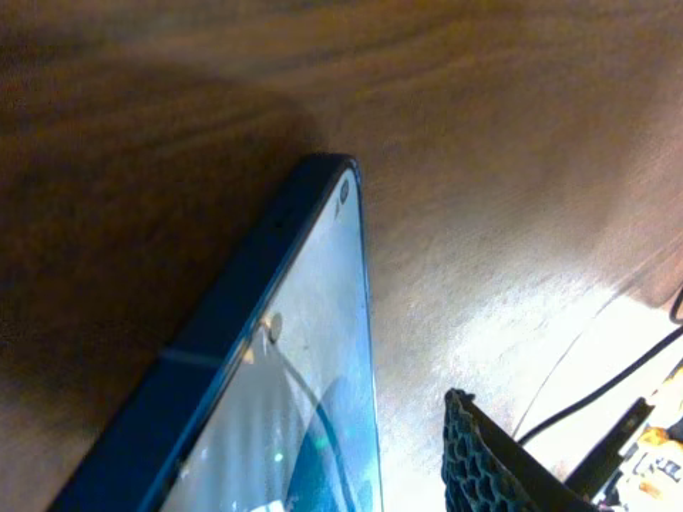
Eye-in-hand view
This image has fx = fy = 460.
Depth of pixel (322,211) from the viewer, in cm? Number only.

7.4

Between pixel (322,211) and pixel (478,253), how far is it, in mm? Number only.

72

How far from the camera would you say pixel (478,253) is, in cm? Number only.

13.1

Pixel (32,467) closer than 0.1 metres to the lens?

Yes

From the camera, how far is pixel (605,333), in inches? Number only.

10.8

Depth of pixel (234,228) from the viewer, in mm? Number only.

76

